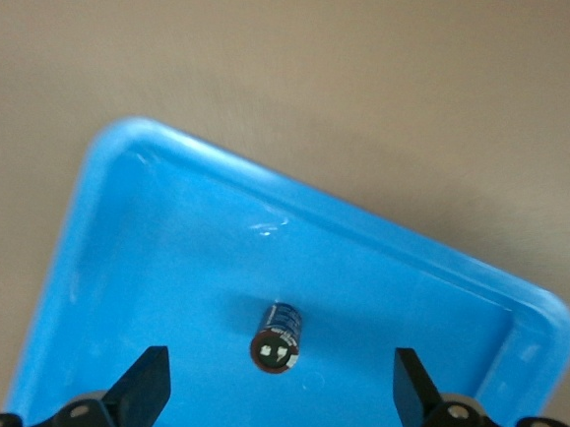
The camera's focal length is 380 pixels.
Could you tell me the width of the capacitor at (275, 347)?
Just about 0.026m.
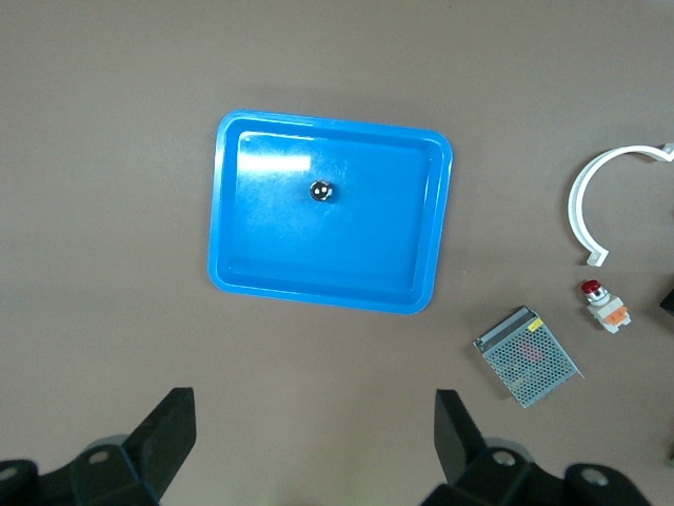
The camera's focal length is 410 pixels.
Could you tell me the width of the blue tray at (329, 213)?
Just about 0.334m.
